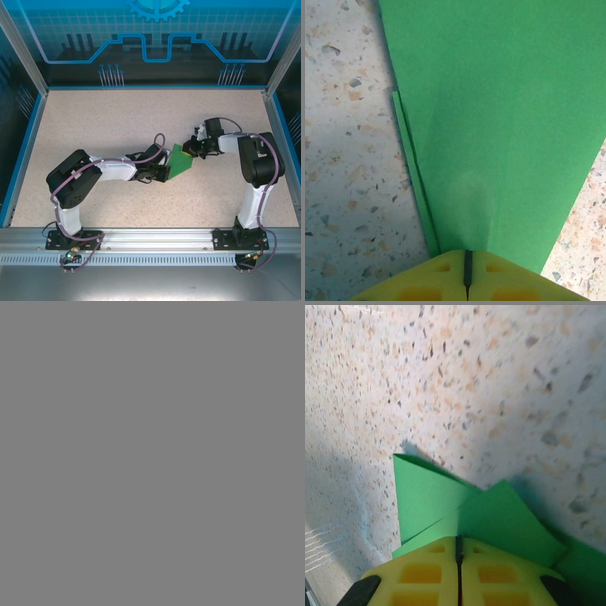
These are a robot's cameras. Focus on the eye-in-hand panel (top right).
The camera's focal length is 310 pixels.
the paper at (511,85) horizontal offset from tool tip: Right: 1.4 centimeters
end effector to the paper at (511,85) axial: 3.3 centimeters
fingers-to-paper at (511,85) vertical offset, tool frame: Up: 4.8 centimeters
